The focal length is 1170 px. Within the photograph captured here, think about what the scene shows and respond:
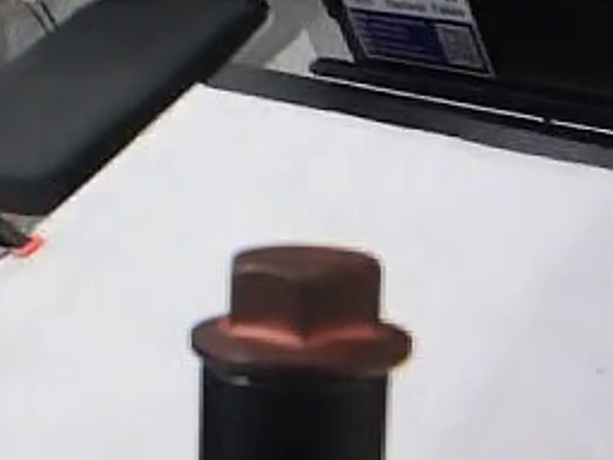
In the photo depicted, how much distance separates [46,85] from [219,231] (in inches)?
43.12

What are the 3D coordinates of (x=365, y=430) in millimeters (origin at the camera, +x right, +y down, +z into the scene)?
(5, 19, 108)

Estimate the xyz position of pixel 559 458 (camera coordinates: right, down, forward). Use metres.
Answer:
(0.094, 0.085, 0.438)

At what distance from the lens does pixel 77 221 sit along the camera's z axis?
742 millimetres

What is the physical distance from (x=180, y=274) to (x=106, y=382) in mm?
79

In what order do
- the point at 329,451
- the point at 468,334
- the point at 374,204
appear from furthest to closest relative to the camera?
the point at 374,204
the point at 468,334
the point at 329,451

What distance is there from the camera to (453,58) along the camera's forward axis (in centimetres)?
71.0

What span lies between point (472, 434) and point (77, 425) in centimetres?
21.4

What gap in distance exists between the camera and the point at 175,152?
754 mm

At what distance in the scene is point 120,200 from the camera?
2.423ft

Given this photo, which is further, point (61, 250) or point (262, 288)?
point (61, 250)

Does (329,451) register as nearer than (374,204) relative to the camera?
Yes

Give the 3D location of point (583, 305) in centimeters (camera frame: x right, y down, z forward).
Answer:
(11.5, 3.2, 49.3)

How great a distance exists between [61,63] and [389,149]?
1155 millimetres

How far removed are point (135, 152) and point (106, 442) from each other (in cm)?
26.8

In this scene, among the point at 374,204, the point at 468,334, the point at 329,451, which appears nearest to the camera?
the point at 329,451

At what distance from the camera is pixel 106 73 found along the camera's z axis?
161.4 centimetres

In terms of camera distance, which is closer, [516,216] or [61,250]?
[516,216]

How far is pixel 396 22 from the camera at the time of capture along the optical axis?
72.6cm

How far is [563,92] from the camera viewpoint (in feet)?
2.110

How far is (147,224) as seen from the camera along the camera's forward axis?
0.700 m

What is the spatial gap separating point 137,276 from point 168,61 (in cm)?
92.4

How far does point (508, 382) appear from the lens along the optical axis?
0.477 metres
